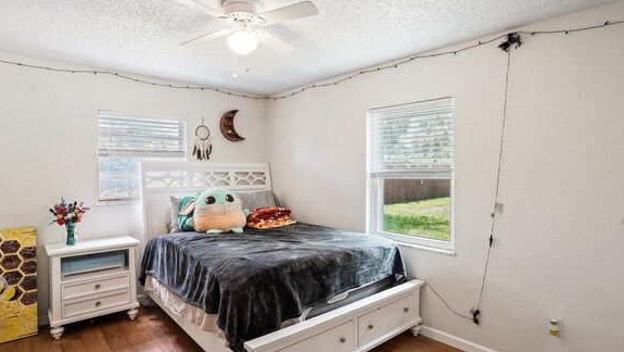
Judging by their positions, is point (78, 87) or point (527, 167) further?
point (78, 87)

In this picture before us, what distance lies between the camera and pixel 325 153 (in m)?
3.81

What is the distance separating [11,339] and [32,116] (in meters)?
1.82

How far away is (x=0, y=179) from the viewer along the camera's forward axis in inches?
116

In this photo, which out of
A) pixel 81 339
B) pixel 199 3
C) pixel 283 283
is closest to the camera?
pixel 199 3

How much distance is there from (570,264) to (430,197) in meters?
1.08

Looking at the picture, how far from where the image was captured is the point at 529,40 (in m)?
2.35

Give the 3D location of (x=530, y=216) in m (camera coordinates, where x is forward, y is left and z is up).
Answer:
(2.34, -1.48, -0.27)

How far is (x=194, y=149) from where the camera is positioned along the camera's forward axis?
399cm

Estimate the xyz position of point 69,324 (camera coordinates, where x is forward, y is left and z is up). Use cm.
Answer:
(307, 210, -129)

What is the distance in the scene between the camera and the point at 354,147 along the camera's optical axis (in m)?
3.48

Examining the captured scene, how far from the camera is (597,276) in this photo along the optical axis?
207cm

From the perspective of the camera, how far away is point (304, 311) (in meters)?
2.25

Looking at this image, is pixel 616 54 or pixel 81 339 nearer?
pixel 616 54

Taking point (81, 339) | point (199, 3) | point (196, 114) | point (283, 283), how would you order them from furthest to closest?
point (196, 114) > point (81, 339) > point (283, 283) > point (199, 3)

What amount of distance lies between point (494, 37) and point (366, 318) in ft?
7.29

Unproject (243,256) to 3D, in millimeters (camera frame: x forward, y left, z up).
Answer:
(2327, 453, -536)

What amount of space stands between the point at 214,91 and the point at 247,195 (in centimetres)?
128

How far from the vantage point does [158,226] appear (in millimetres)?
3577

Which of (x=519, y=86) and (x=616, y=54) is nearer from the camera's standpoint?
(x=616, y=54)

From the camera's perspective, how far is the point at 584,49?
213 centimetres

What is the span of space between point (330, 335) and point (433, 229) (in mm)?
1292

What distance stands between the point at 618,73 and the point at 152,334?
376cm
